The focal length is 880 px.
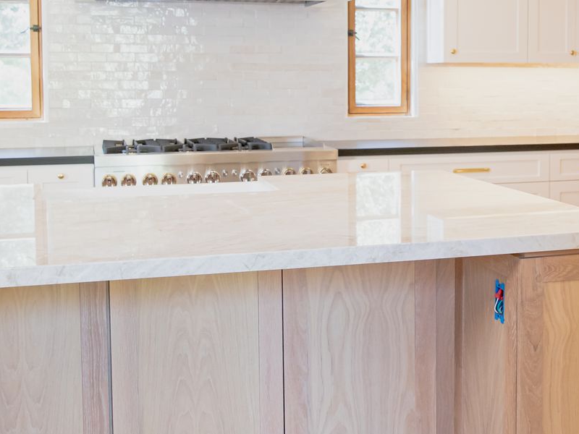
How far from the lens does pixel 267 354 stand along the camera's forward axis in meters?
2.37

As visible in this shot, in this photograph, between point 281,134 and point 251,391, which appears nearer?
point 251,391

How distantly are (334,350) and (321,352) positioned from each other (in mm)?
36

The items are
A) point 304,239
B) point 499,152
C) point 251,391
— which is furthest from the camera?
point 499,152

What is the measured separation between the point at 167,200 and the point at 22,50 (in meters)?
2.68

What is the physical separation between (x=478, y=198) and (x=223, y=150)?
2.17 meters

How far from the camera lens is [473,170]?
4890mm

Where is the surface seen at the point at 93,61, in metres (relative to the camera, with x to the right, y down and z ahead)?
(-1.05, -0.85, 4.94)

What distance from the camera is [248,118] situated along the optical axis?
5.11 m

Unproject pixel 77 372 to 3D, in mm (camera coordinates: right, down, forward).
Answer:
(-500, 369, 2289)

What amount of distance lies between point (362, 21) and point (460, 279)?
3.10 meters

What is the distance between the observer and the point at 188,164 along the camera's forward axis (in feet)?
14.5

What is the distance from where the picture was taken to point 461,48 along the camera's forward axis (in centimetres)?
499

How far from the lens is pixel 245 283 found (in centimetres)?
233

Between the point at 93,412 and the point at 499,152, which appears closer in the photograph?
the point at 93,412

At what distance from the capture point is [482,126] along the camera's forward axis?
5.43 metres

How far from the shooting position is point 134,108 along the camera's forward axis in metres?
5.02

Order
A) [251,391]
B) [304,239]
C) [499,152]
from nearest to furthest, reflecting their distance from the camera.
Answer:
[304,239] < [251,391] < [499,152]

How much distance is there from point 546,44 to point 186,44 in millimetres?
2108

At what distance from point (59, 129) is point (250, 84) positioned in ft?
3.41

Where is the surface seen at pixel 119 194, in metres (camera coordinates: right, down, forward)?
(-0.50, -0.07, 2.79)

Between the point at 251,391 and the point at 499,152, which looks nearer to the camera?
the point at 251,391

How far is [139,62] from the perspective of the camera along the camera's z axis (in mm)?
4978
